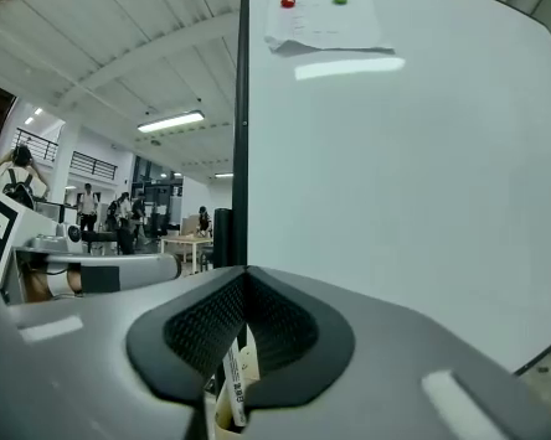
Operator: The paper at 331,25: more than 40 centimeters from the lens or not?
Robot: No.
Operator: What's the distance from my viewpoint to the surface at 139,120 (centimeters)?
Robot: Around 223.6 centimeters.
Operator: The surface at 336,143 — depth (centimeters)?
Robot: Around 19.1 centimeters.
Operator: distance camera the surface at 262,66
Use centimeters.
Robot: Around 20.2 centimeters.
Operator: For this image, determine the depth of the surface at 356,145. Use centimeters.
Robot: Around 18.8 centimeters.
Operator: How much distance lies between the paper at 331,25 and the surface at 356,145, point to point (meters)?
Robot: Around 0.205 meters.
